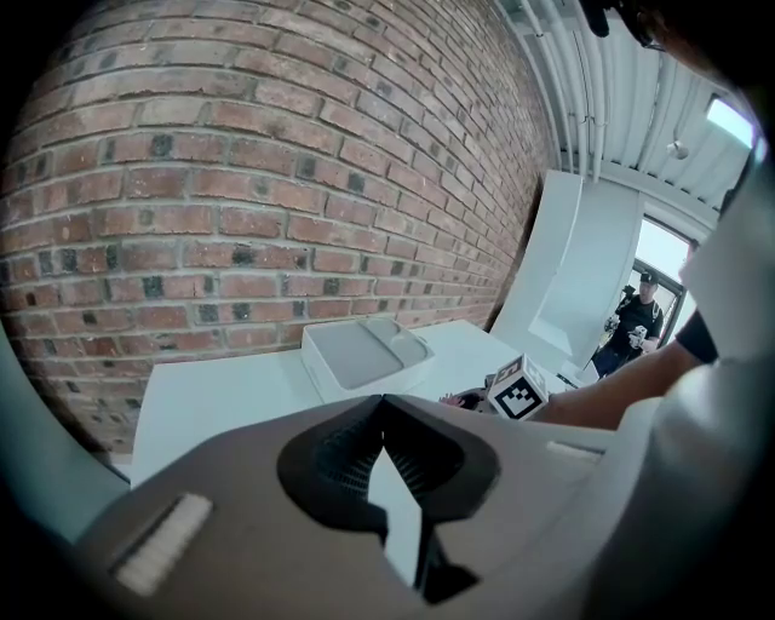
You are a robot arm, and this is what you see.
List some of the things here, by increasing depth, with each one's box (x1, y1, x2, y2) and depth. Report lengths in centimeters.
white fiducial marker cube: [487, 355, 547, 420]; 21.0 cm
white plastic tray: [302, 317, 434, 402]; 32.3 cm

